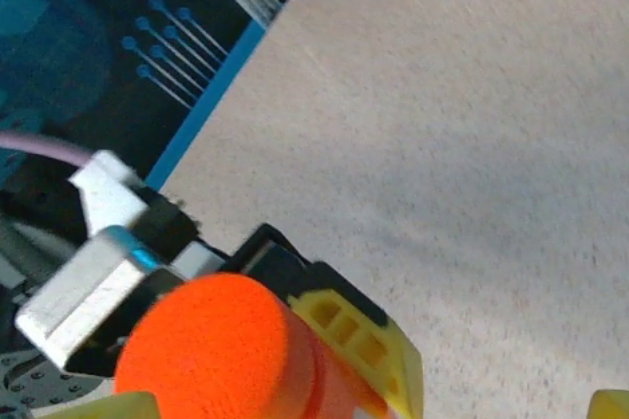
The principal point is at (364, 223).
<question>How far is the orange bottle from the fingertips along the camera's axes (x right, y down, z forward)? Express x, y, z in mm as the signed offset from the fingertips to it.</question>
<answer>(-23, 10, 28)</answer>
